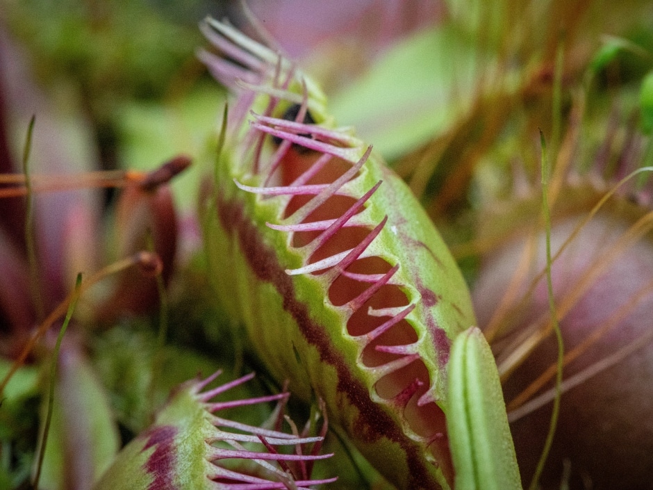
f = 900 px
Input: Check: the magenta spike at pixel (264, 456) nearer than 0.02 m to camera?
[A] No
[B] Yes
Output: A
Input: In this picture, how far from the camera is the venus flytrap trap at pixel (349, 280)?
[A] 0.087 m
[B] 0.178 m
[C] 0.021 m
[D] 0.043 m
Output: D
Input: Determine whether the dark insect at pixel (293, 117) is located at a distance greater than 0.1 m from the camera.
[A] No
[B] Yes
Output: A
Input: Taking depth into account, what's the distance between the dark insect at pixel (293, 117) and the magenta spike at pixel (264, 456)?
Output: 0.017 m
